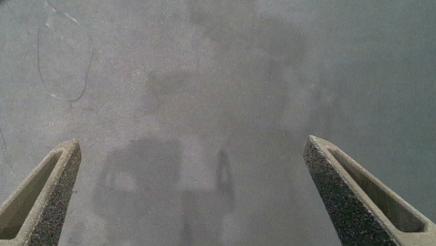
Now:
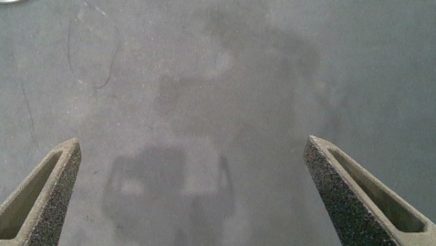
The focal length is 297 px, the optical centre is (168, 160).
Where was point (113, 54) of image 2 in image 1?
[87, 64]
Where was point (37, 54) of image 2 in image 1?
[5, 67]
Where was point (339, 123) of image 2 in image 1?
[332, 126]
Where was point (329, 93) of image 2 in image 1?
[320, 95]
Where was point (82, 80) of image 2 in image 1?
[55, 93]
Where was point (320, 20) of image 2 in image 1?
[307, 17]
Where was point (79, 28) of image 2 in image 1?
[49, 37]
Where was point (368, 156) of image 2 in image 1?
[362, 159]
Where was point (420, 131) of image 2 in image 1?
[416, 129]
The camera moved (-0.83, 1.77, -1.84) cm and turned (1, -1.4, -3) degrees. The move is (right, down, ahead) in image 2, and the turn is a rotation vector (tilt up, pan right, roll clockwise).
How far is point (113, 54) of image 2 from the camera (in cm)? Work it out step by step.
Match in image 1: (87, 64)
Lens distortion: small
Corrected for the turn = (87, 64) rotated by (-1, 1.4, 3) degrees = (100, 66)
Disparity in x = 100 - 113 = -13 px
Pixels from centre = 100 - 168 = -68 px
Depth = (focal length * move right - pixels from centre * move ahead) / disparity = (297 * (-0.83) - (-68) * (-1.84)) / (-13) = (-246.51 - 125.12) / (-13) = -371.63 / (-13) = 28.6 cm
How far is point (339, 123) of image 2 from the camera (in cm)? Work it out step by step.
Match in image 1: (332, 126)
Lens distortion: small
Corrected for the turn = (332, 126) rotated by (-1, 1.4, 3) degrees = (343, 140)
Disparity in y = 140 - 123 = 17 px
Pixels from centre = 140 - 160 = -20 px
Depth = (focal length * move down - pixels from centre * move ahead) / disparity = (297 * 1.77 - (-20) * (-1.84)) / 17 = (525.69 - 36.8) / 17 = 488.89 / 17 = 28.8 cm
